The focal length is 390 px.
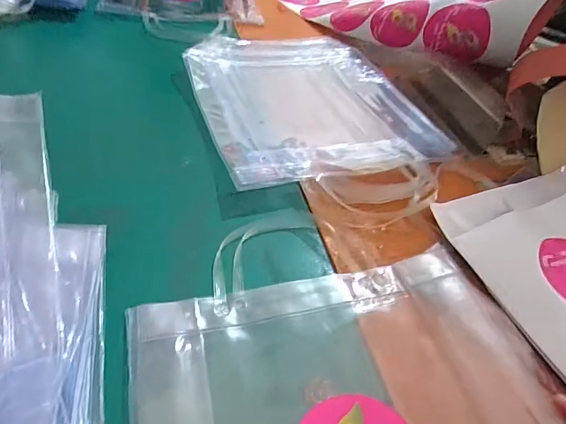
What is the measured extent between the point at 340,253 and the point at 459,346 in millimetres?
124

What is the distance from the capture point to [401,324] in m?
0.33

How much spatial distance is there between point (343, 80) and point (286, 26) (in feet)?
0.69

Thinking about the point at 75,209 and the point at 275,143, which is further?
the point at 75,209

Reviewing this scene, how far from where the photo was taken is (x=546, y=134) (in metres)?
0.82

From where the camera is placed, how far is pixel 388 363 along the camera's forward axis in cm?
30.5

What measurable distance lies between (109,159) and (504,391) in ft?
2.38

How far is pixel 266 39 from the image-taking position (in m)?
0.69

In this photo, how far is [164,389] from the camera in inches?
10.43

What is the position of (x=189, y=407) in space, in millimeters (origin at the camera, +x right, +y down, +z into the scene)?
(-62, 130, 261)

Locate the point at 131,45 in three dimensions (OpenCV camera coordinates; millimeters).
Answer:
(-262, -288, 681)

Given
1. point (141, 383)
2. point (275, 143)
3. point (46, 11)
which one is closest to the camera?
point (141, 383)

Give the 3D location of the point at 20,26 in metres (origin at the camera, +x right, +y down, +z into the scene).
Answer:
(-0.396, -0.280, 0.596)

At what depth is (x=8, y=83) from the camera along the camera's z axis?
0.62 metres

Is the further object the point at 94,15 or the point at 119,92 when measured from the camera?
the point at 119,92

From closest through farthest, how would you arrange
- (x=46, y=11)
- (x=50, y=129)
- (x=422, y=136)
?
(x=422, y=136) < (x=46, y=11) < (x=50, y=129)

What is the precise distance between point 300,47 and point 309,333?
1.736 ft

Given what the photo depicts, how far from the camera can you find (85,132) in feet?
2.38

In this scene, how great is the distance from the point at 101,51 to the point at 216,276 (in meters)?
0.54

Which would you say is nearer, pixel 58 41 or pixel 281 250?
pixel 281 250

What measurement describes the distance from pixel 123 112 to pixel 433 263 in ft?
2.03

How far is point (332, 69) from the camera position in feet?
2.07

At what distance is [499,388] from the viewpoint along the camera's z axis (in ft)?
0.94
